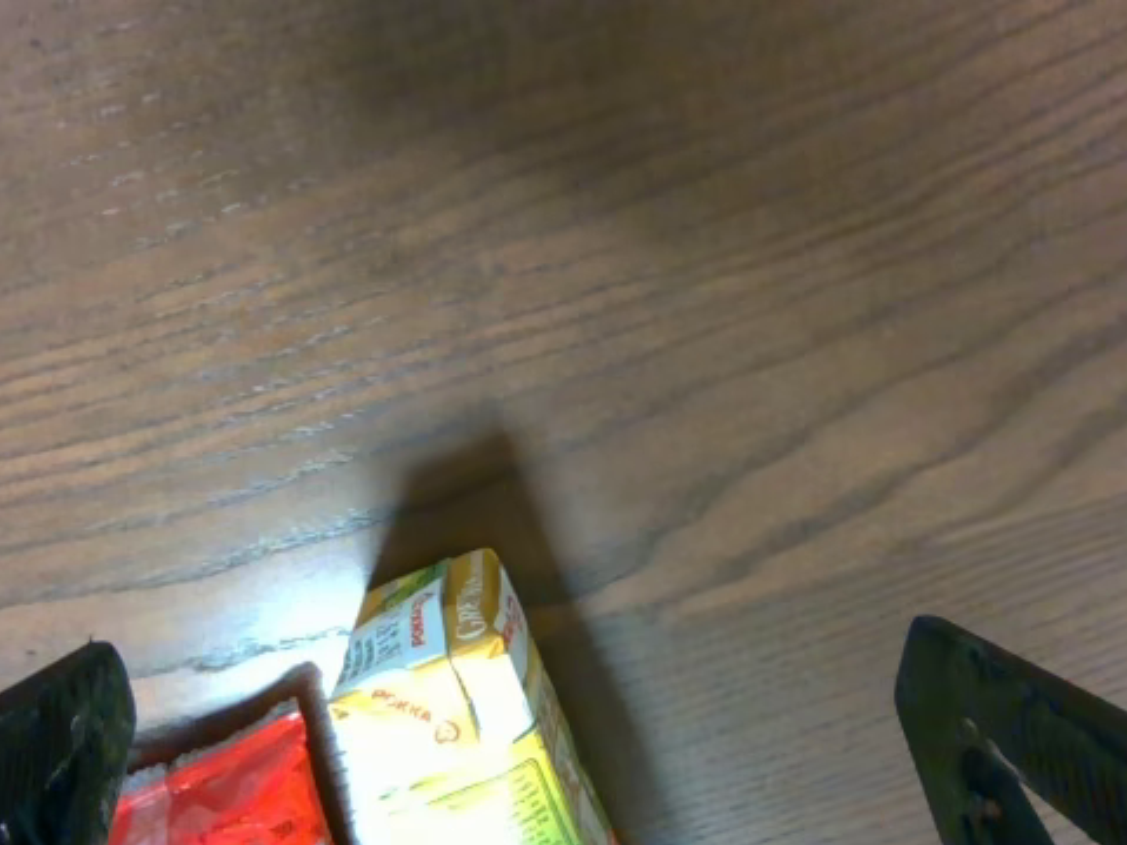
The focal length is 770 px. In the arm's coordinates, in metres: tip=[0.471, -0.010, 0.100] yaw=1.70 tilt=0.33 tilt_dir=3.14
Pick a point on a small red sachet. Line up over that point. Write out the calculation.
Small red sachet: pixel (234, 796)
Where the gripper would land: (479, 513)
Error right in the picture: about -0.060 m
Error up in the picture: about -0.068 m
Picture right, in the arm's axes = (cos(yaw), sin(yaw)) = (cos(1.70), sin(1.70)) = (-0.129, 0.992)
Picture up, in the arm's axes = (-sin(yaw), cos(yaw)) = (-0.992, -0.129)
Move = error right * picture right + error up * picture up = -0.060 * (-0.129, 0.992) + (-0.068) * (-0.992, -0.129) = (0.075, -0.051) m
Target = tip + move = (0.471, -0.010) + (0.075, -0.051) = (0.546, -0.061) m
Distance to move = sqrt(0.075^2 + (-0.051)^2) = 0.091 m
Lined up before moving (within 0.02 m)? 0.091 >= 0.02, so no
